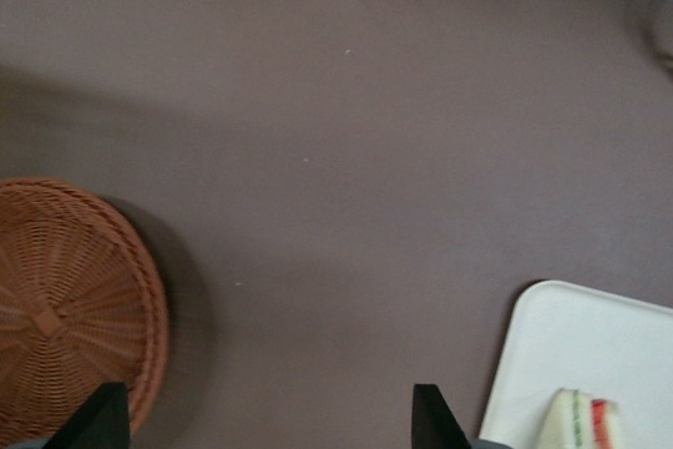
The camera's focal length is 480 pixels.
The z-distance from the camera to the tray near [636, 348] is 43.0 cm.
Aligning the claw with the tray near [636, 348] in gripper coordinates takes 30.6 cm right and 9.2 cm down.
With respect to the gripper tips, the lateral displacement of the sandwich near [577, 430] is 24.1 cm right.
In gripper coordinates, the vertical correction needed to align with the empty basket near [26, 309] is 8.1 cm down.
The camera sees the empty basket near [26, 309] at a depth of 50.4 cm.
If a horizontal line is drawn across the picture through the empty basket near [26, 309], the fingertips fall below it.
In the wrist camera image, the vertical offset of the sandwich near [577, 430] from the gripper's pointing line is 15.3 cm down.
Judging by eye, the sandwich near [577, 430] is 40.9 cm from the camera.
